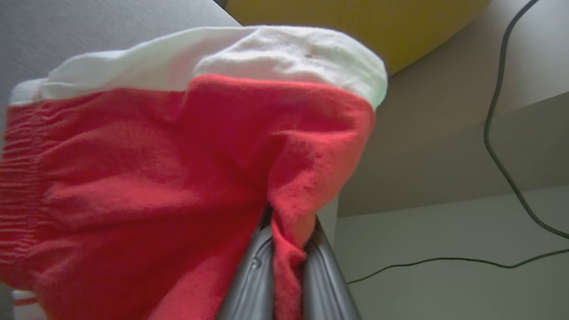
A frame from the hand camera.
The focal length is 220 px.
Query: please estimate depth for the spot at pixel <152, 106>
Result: about 13.9 centimeters
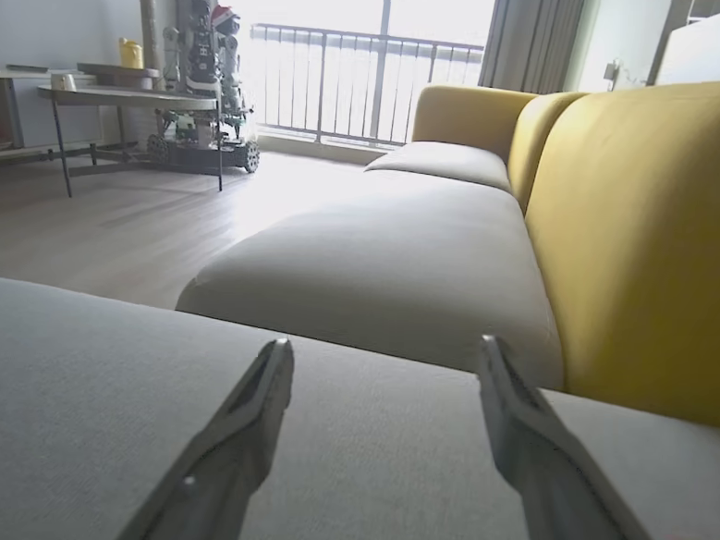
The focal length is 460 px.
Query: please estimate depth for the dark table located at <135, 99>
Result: about 201.4 centimeters
